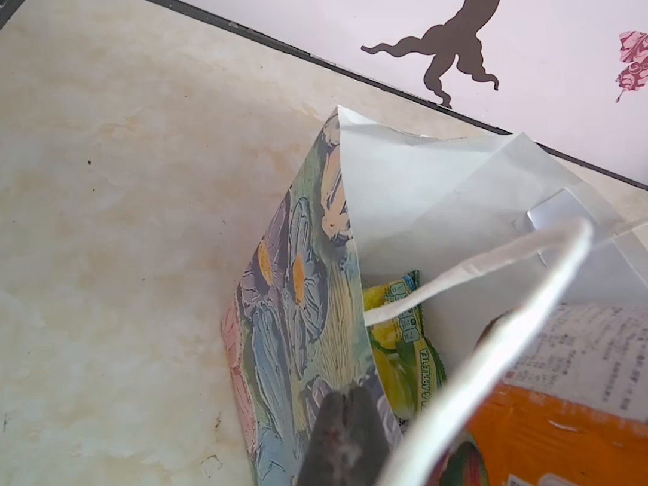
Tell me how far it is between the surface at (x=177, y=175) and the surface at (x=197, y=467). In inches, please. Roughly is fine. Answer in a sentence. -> It's about 10 in.
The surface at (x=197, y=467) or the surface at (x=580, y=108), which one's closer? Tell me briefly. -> The surface at (x=197, y=467), by the look of it.
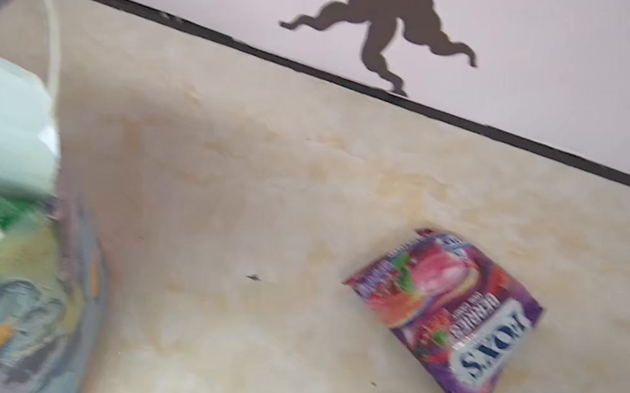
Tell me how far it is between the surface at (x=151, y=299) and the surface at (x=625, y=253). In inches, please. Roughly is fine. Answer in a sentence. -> It's about 20 in.
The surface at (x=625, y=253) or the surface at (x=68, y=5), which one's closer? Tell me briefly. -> The surface at (x=625, y=253), by the look of it.
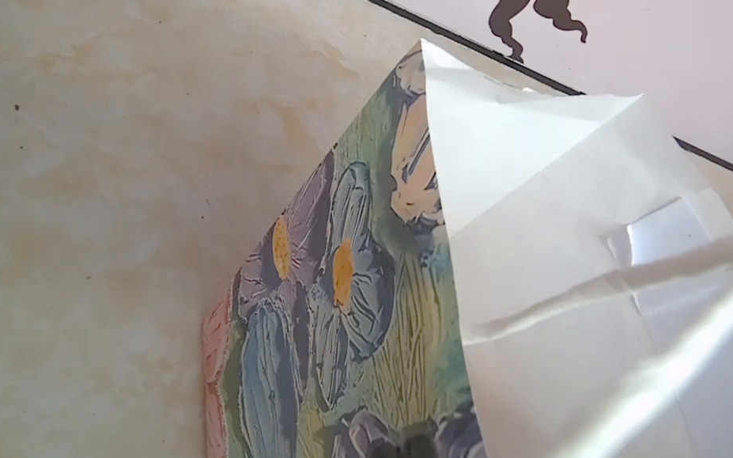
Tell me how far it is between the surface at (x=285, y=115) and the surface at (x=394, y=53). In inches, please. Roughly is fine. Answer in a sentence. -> It's about 6 in.
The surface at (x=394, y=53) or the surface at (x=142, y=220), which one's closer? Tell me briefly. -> The surface at (x=142, y=220), by the look of it.
